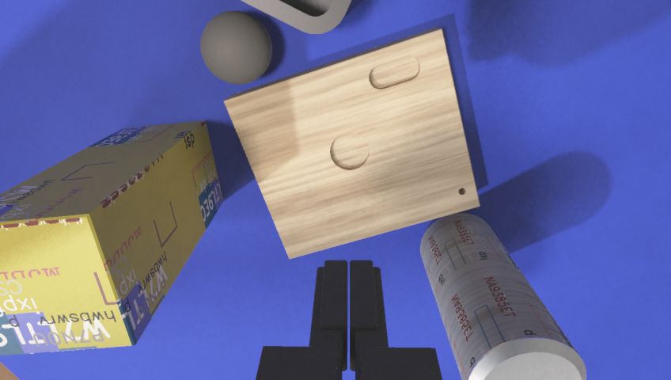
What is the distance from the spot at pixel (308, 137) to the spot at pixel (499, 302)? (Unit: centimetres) Roughly 14 centimetres
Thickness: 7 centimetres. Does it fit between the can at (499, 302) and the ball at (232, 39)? Yep
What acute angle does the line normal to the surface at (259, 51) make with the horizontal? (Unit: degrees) Roughly 40°
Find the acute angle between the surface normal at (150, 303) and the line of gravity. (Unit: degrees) Roughly 90°
